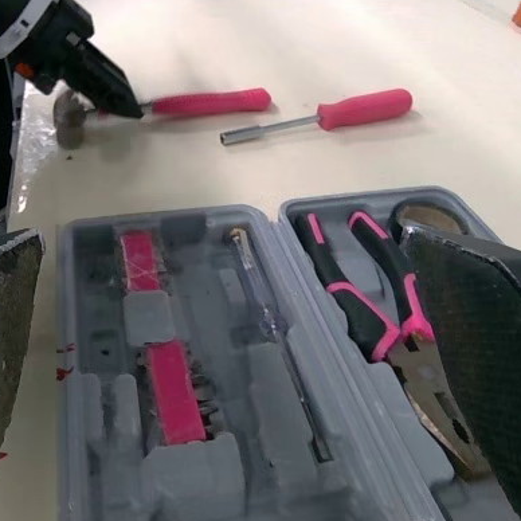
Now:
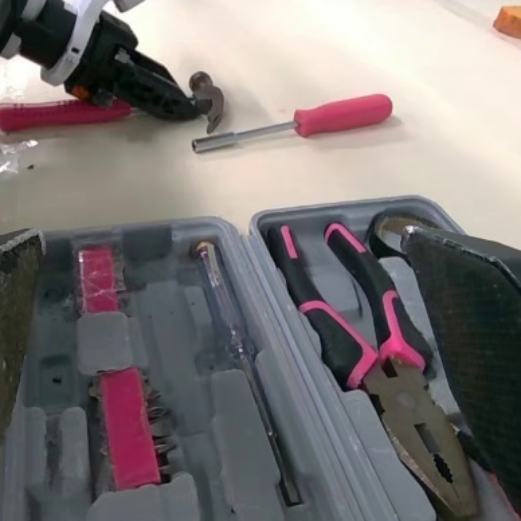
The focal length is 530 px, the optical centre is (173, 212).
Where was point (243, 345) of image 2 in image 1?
[275, 322]
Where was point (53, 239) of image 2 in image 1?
[95, 225]
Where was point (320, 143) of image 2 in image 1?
[342, 136]
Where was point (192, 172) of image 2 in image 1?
[222, 163]
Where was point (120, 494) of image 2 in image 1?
[170, 449]
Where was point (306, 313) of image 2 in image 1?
[333, 293]
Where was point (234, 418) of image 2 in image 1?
[269, 385]
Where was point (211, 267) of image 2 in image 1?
[244, 252]
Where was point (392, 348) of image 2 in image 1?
[413, 325]
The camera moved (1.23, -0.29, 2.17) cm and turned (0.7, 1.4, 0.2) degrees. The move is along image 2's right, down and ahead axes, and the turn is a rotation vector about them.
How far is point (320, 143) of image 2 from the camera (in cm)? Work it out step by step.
Match in image 1: (342, 136)
Lens distortion: small
With the camera's turn undone = (342, 136) rotated by (-0.7, -1.4, -0.2) degrees = (327, 143)
Shift in x = 327 - 320 = 7 px, too small to triangulate
Depth ≈ 39.1 cm
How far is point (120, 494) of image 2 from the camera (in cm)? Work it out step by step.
Match in image 1: (170, 449)
Lens distortion: small
With the camera's turn undone = (170, 449) rotated by (-0.7, -1.4, -0.2) degrees = (158, 457)
Shift in x = 158 - 120 = 38 px
Pixels from centre = 158 - 173 = -15 px
Depth = (focal length × move right - pixels from centre × move ahead) / shift = (530 × 1.23 - (-15) × 2.17) / 38 = (651.9 - (-32.55)) / 38 = 684.45 / 38 = 18.0 cm
